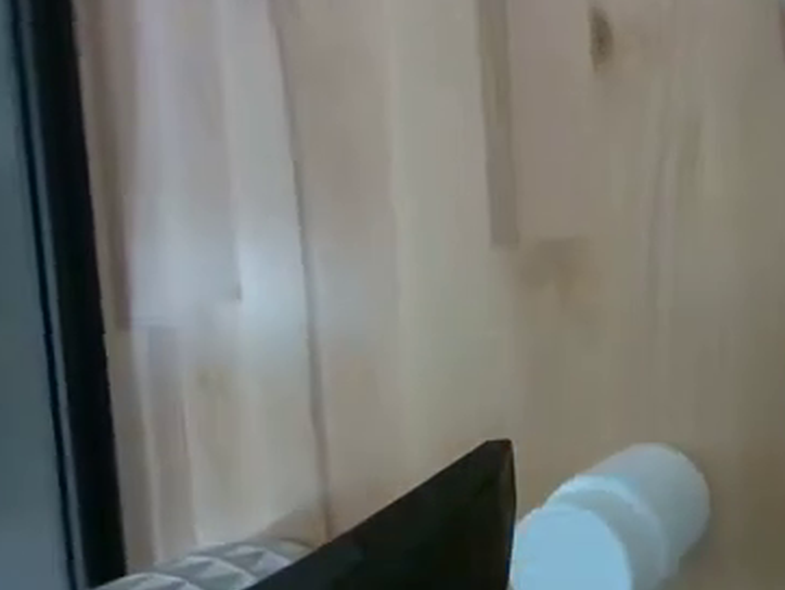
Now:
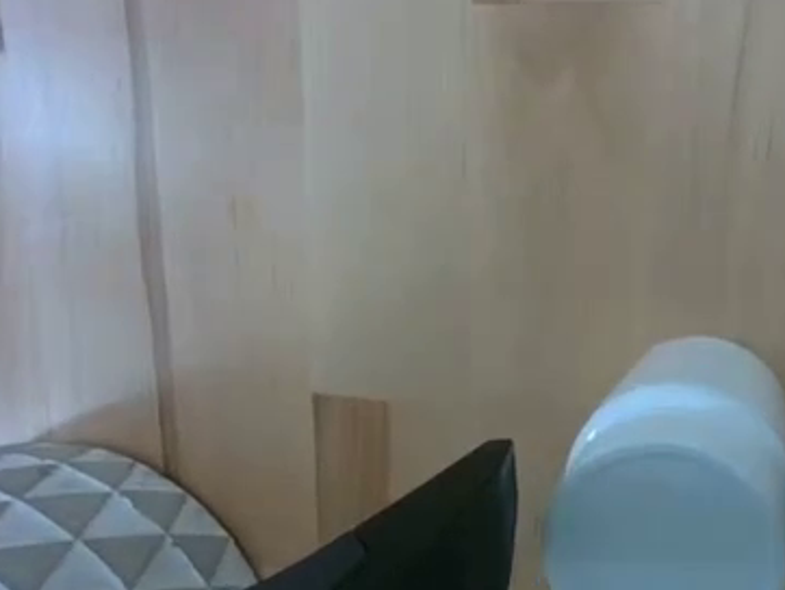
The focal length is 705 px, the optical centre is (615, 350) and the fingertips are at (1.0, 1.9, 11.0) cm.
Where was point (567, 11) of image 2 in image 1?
[547, 247]
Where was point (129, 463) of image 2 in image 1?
[306, 550]
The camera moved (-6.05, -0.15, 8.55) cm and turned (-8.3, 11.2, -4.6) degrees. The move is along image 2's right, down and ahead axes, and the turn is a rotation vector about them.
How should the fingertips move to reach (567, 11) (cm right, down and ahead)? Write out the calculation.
Match in image 1: (547, 247)
Lens distortion: small
Corrected for the turn = (547, 247) rotated by (8.3, -11.2, 4.6) degrees = (412, 122)
Shift in x = 412 - 567 = -155 px
Pixels from centre = 412 - 615 = -203 px
Depth = (focal length · move right - pixels from centre · move ahead) / shift = (705 · (-6.05) - (-203) · 8.55) / (-155) = (-4265.25 - (-1735.65)) / (-155) = -2529.6 / (-155) = 16.3 cm
Right of the camera = (x - centre x) · depth / focal length = (567 - 615) · 16.3 / 705 = -1.1 cm
Down from the camera = (y - centre y) · depth / focal length = (11 - 350) · 16.3 / 705 = -7.8 cm
From the fingertips = (right, down, depth) - fingertips = (-1.1, -7.8, 16.3) - (1.0, 1.9, 11.0) = (-2.1, -9.7, 5.3) cm
Between the fingers? no
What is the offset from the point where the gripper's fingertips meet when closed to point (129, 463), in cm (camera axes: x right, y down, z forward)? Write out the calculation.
Match in image 1: (306, 550)
Lens distortion: small
Corrected for the turn = (306, 550) rotated by (8.3, -11.2, 4.6) degrees = (123, 427)
Shift in y = 427 - 463 = -36 px
Pixels from centre = 427 - 350 = 77 px
Depth = (focal length · move down - pixels from centre · move ahead) / shift = (705 · (-0.15) - 77 · 8.55) / (-36) = (-105.75 - 658.35) / (-36) = -764.1 / (-36) = 21.2 cm
Right of the camera ≈ -14.8 cm
Down from the camera ≈ 3.4 cm
From the fingertips = (right, down, depth) - fingertips = (-14.8, 3.4, 21.2) - (1.0, 1.9, 11.0) = (-15.8, 1.5, 10.2) cm
Between the fingers? no
